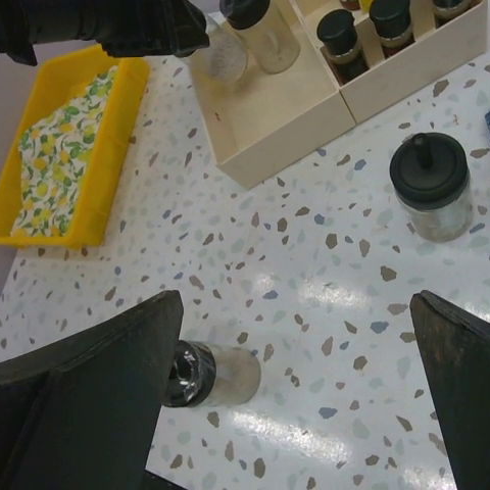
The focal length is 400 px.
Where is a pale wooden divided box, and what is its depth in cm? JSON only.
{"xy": [265, 121], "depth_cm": 56.1}
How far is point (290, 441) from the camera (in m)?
0.420
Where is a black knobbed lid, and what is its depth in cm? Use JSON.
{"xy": [429, 173], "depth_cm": 32.7}
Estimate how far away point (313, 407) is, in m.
0.420
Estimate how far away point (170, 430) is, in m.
0.484
